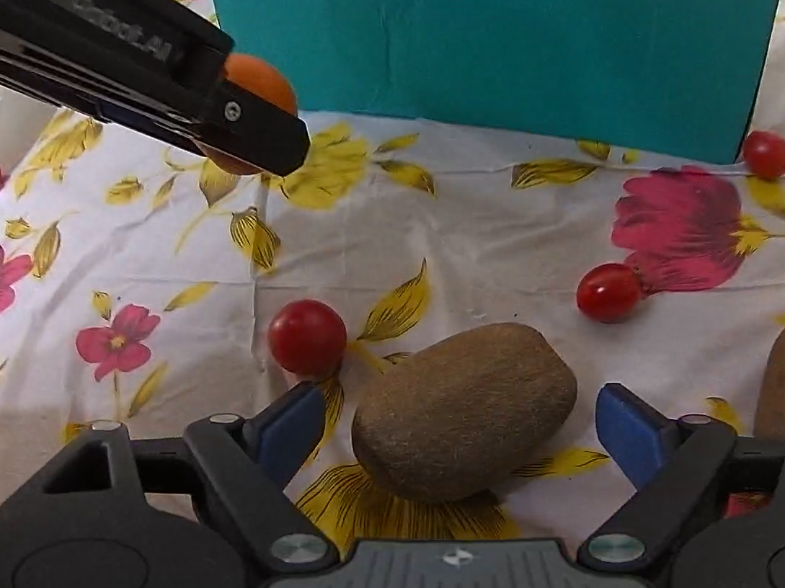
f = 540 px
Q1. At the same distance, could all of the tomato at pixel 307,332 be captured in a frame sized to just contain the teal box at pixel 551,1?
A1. yes

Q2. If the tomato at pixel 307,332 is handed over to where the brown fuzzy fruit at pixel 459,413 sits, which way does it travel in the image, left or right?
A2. right

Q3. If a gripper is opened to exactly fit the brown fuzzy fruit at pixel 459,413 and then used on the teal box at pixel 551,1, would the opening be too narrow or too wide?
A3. too narrow

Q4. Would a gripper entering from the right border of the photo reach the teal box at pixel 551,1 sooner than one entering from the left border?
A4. yes

